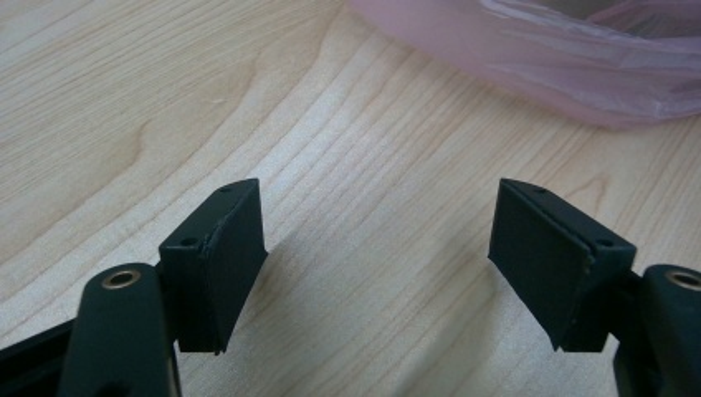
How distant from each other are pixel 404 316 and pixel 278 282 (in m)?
0.04

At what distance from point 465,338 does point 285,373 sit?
0.05 meters

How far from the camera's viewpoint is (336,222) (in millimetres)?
114

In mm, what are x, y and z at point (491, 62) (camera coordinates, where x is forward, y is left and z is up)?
(152, -60, 58)

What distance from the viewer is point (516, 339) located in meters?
0.10

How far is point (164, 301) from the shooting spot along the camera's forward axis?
0.07m

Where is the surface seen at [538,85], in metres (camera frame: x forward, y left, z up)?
(0.146, -0.077, 0.046)

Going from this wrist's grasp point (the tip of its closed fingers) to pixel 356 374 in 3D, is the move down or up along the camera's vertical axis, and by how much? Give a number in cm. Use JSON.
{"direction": "down", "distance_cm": 3.8}

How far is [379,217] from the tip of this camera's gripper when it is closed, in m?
0.002

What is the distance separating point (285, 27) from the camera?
161 millimetres

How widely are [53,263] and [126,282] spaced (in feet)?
0.20

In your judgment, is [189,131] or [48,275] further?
[189,131]

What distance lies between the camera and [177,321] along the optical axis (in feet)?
0.23

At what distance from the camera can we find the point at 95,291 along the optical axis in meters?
0.06

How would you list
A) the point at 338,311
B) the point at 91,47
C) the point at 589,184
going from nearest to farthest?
the point at 338,311 < the point at 589,184 < the point at 91,47

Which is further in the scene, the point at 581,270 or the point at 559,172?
the point at 559,172

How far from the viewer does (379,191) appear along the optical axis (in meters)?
0.12

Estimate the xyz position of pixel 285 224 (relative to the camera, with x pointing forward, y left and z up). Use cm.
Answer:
(11.3, 2.1, -0.8)

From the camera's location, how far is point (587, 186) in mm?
122

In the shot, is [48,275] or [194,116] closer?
[48,275]

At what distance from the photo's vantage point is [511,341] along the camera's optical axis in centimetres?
9.7

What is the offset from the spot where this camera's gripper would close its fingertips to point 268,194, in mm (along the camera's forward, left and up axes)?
(5, 37, 9)

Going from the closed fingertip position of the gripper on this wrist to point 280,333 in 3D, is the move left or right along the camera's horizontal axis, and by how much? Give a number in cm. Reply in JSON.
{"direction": "left", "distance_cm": 2.9}

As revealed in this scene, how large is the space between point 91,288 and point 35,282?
0.06 meters

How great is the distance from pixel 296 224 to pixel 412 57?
0.09 meters

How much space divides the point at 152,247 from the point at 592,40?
0.571ft

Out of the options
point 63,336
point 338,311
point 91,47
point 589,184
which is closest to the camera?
point 63,336
